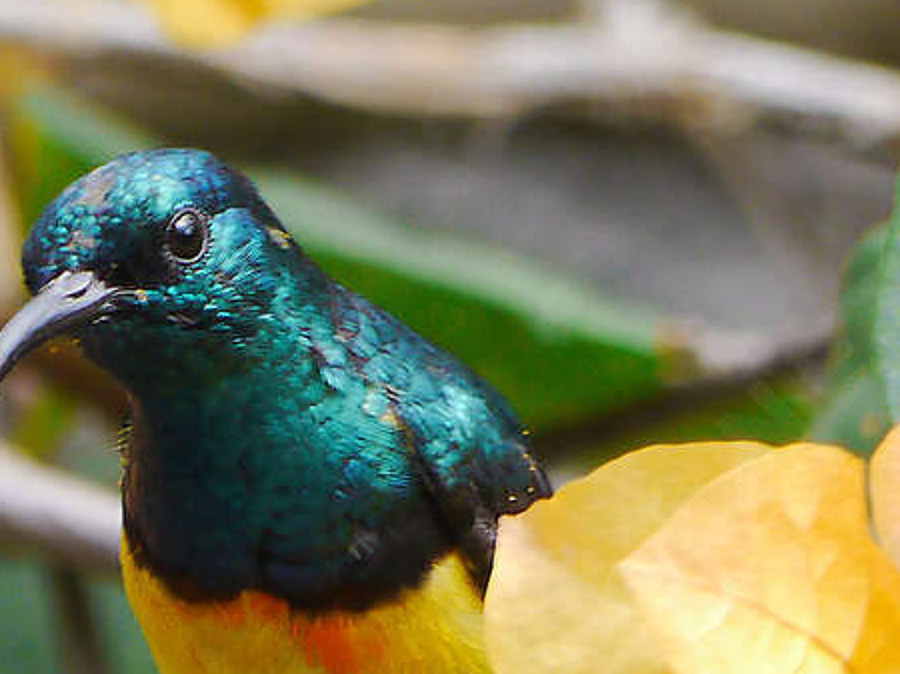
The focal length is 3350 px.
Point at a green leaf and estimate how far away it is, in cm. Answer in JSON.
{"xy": [423, 283], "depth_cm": 39.0}
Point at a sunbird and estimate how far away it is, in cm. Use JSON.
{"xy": [277, 527], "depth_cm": 27.8}
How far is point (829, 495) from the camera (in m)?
0.19
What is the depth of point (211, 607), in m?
0.28
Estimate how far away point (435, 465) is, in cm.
28.3
